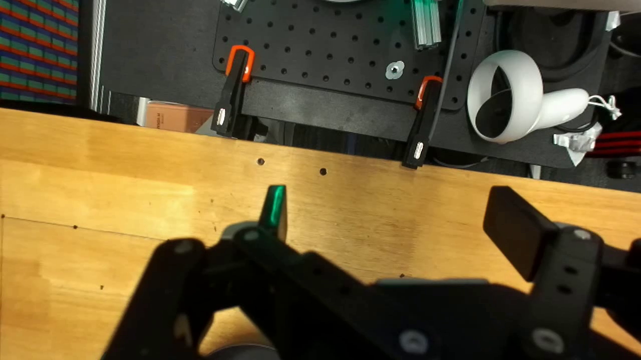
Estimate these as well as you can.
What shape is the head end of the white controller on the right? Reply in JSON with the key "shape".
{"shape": "ring"}
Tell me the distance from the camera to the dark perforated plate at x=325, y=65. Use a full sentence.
The z-distance from the camera to the dark perforated plate at x=325, y=65 is 17.7in.
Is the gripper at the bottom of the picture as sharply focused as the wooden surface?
No, the gripper looks blurrier than the wooden surface.
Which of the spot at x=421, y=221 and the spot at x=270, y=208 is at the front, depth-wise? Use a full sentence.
In the comparison between the spot at x=421, y=221 and the spot at x=270, y=208, the closer to the camera is the spot at x=270, y=208.
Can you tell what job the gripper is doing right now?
No clear task can be seen, as the gripper is just open over a mostly bare wooden surface.
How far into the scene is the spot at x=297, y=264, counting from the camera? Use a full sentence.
The z-distance from the camera to the spot at x=297, y=264 is 3.6in.
